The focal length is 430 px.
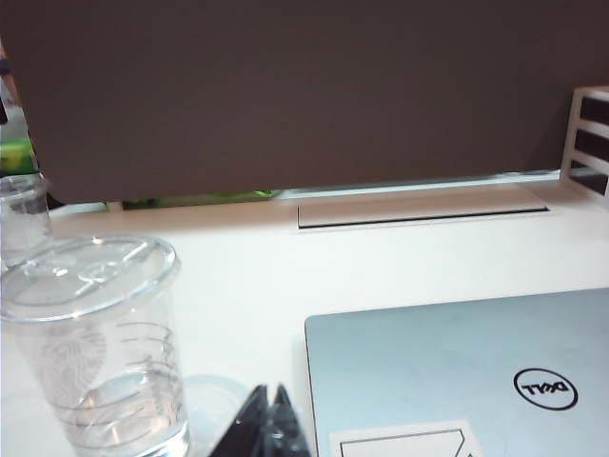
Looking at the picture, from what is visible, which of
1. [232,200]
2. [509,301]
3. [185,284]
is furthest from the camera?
[232,200]

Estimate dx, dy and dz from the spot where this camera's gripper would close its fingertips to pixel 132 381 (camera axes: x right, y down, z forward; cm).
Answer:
(-8.8, 4.4, 14.0)

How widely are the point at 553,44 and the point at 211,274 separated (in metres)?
0.60

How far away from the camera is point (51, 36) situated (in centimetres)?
61.6

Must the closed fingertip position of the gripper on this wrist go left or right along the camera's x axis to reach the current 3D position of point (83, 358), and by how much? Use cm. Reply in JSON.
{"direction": "left", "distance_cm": 10.5}

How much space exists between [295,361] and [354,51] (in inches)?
18.59

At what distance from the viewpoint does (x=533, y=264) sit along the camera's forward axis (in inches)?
19.62

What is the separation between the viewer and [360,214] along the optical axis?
66.4 cm

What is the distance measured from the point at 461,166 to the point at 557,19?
0.811 feet

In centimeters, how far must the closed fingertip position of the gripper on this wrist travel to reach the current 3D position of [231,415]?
25.0

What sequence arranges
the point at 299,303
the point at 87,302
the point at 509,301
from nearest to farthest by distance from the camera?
the point at 87,302, the point at 509,301, the point at 299,303

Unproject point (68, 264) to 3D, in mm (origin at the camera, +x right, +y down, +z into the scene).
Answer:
(-133, 19, 237)

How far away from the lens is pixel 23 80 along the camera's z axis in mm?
641

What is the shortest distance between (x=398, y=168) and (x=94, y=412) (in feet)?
1.97

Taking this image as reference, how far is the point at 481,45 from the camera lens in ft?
2.12

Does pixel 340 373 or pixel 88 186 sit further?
pixel 88 186

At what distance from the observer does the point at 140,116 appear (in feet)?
2.21

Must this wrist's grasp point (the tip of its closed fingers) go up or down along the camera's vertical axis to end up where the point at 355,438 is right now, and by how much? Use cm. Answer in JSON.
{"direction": "down", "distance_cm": 9.3}

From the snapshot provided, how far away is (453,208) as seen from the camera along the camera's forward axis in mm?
663

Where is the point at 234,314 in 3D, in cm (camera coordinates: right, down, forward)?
(-7.9, 8.6, 43.7)

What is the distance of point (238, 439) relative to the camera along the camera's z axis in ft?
0.26

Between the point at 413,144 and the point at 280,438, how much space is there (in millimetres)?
679

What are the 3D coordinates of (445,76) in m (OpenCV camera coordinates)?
(0.204, -0.234, 0.665)

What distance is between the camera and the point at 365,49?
643mm

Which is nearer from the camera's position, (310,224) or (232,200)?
(310,224)

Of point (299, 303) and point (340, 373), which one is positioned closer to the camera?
point (340, 373)

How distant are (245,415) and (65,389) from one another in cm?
18.6
